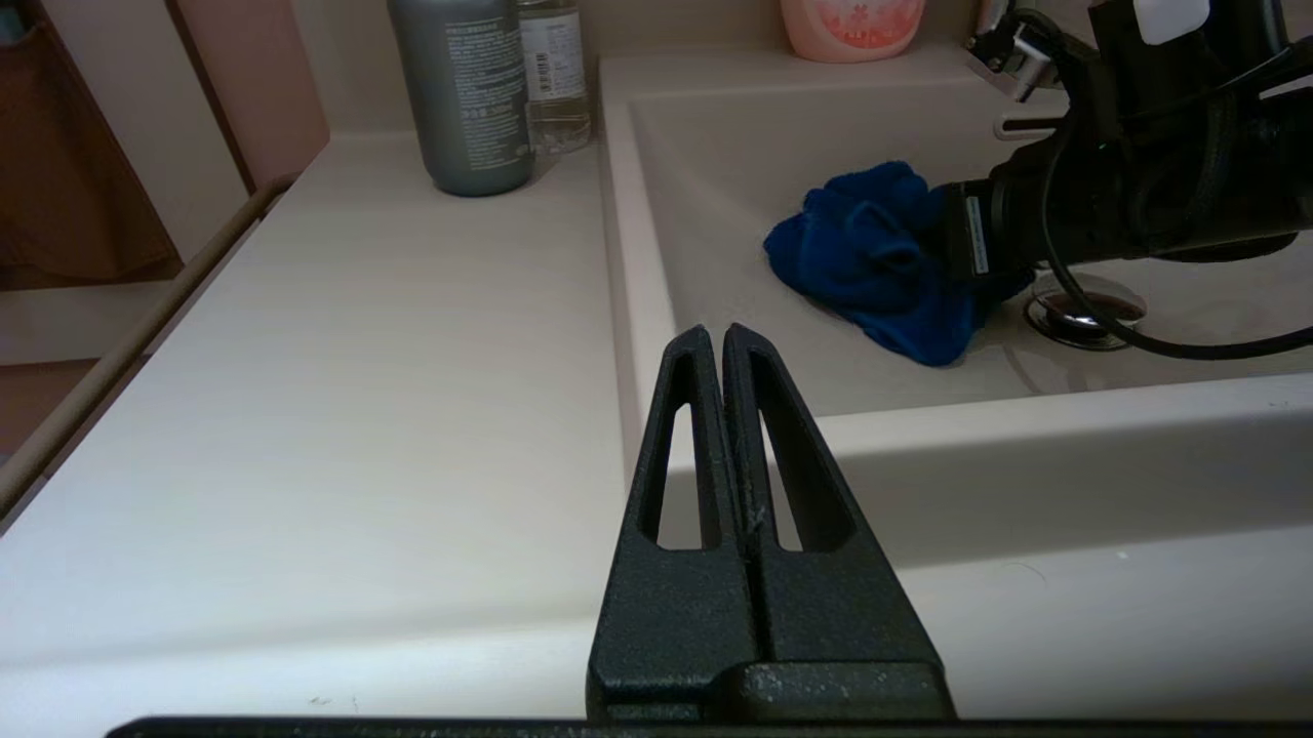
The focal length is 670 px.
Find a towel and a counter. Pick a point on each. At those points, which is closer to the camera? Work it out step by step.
Towel: pixel (872, 255), depth ≈ 36.4 cm
Counter: pixel (308, 410), depth ≈ 28.1 cm
Depths: 28.1 < 36.4
Closer: counter
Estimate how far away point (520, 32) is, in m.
0.44
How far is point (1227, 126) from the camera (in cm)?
24.6
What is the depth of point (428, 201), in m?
0.43
